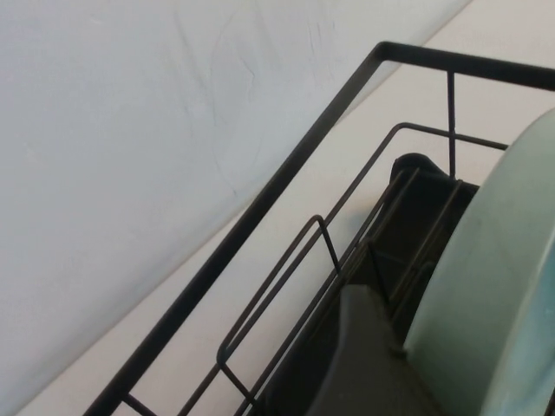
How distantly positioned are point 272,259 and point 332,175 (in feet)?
0.30

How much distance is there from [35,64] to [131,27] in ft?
0.20

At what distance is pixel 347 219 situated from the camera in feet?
1.39

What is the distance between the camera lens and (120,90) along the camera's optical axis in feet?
1.13

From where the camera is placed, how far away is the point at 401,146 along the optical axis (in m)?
0.45

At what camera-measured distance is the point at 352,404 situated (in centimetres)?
6.7

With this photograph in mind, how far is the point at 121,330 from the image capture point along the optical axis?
0.45 metres

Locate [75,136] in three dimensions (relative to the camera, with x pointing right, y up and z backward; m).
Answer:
(-0.131, 0.049, -0.340)

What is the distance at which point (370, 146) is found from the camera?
46.4 cm

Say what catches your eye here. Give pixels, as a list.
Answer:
- plate (486,295)

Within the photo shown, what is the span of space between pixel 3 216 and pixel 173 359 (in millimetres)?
163

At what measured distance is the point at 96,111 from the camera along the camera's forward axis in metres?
0.34

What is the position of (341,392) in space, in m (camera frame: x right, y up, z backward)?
(0.008, -0.024, -0.071)

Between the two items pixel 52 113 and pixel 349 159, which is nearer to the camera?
pixel 52 113

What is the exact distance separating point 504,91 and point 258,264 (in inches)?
9.64

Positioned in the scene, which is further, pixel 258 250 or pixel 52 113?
pixel 258 250

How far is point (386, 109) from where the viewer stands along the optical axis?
19.03 inches
